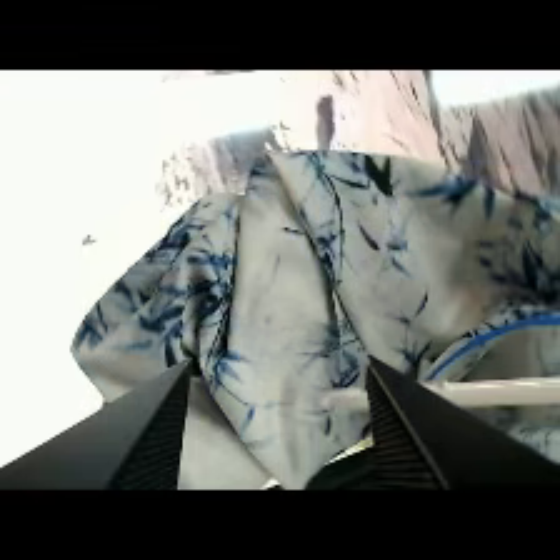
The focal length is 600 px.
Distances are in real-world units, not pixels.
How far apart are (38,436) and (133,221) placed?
14.8 centimetres

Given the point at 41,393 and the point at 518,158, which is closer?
the point at 41,393

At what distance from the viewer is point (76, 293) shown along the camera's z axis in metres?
0.378

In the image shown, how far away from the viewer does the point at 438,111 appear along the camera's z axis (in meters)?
0.527

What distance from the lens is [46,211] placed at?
374mm

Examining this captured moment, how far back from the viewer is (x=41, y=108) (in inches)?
14.86

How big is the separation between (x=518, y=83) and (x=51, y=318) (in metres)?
0.488

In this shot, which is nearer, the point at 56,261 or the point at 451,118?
the point at 56,261

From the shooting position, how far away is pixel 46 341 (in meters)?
0.367

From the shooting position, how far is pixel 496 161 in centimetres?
55.3

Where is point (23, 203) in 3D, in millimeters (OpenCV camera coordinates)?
(-145, -53, 368)

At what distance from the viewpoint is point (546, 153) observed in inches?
23.08

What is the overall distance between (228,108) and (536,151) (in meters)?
0.322

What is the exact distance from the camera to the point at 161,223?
0.408m

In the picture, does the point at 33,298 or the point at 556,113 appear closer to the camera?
the point at 33,298

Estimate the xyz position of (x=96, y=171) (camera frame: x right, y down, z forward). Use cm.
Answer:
(-10.7, -7.8, 39.0)

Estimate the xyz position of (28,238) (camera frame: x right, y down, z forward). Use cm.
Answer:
(-14.2, -3.2, 36.7)

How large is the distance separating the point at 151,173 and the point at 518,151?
0.360m

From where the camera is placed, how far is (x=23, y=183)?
1.210 ft

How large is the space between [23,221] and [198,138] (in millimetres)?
134
